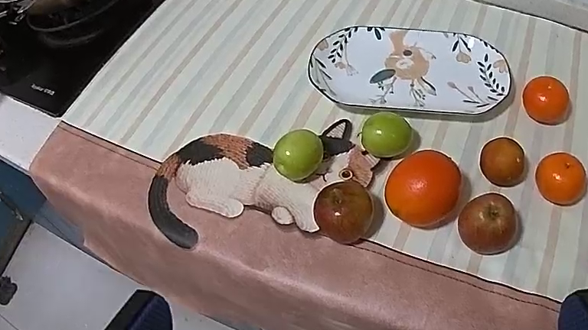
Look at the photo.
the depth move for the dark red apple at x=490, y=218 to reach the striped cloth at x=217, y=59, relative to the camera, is farther
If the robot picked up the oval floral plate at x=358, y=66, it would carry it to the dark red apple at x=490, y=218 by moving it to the right in the frame.
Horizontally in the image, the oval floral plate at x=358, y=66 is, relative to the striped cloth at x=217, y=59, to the right.
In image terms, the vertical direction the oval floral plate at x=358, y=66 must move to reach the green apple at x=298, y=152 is down.
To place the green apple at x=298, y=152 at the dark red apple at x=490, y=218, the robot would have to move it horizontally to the right in the image.
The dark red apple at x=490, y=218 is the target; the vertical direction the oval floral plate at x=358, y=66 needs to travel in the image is down.
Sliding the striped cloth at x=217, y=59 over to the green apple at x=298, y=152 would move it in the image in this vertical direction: down.
